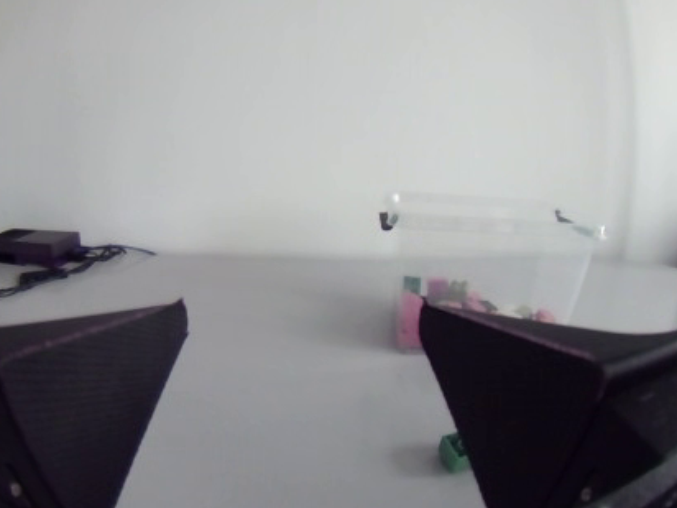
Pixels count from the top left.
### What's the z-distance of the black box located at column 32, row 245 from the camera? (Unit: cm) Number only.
59.5

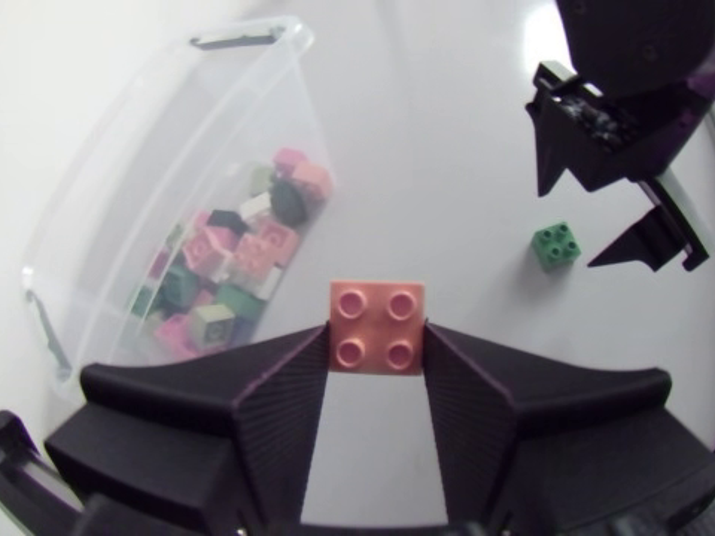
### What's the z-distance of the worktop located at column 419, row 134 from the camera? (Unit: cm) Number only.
33.1

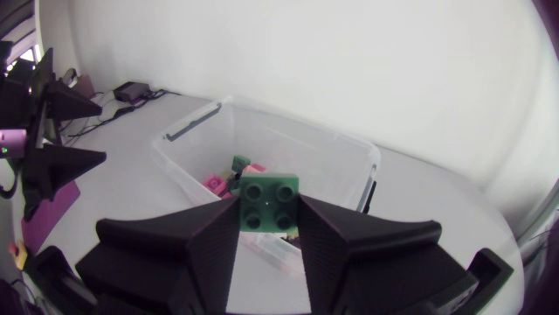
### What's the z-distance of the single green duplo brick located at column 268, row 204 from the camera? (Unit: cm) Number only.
10.0

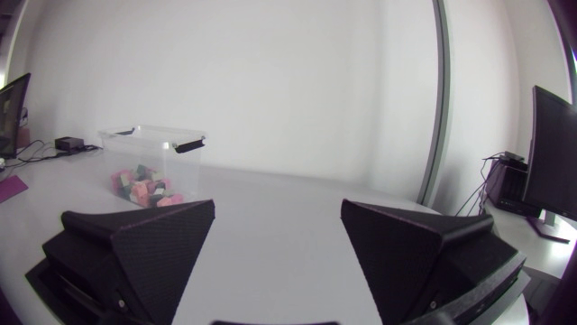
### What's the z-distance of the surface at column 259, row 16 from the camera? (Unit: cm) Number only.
69.2

